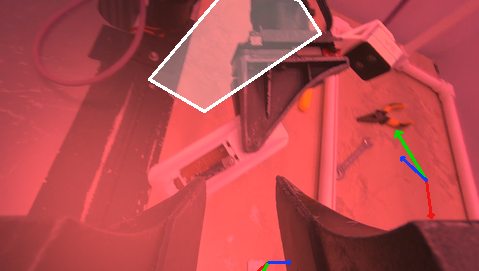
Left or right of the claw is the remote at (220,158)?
Left.
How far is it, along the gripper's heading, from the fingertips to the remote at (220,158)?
5.7 centimeters.
